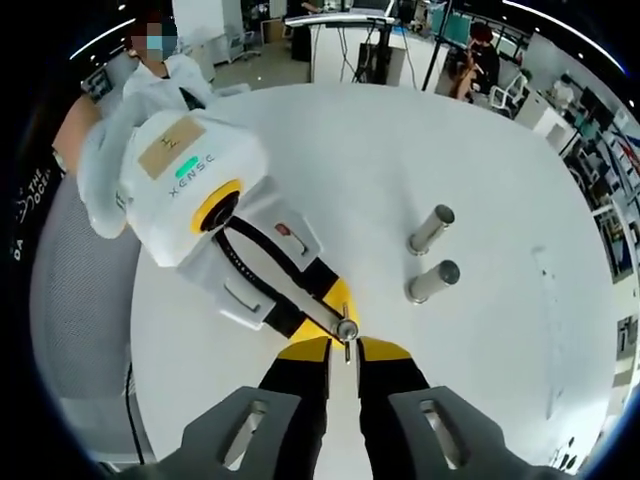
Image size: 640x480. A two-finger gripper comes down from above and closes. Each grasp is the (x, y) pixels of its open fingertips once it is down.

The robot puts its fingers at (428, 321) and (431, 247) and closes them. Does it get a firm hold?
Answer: Yes

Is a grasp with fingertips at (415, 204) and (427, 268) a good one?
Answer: No

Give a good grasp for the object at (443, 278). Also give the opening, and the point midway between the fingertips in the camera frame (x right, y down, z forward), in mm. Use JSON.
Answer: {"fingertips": [[420, 261], [442, 304]], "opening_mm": 42, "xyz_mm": [82, 33, 162]}

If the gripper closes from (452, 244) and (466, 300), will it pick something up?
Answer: No

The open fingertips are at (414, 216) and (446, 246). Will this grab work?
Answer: Yes

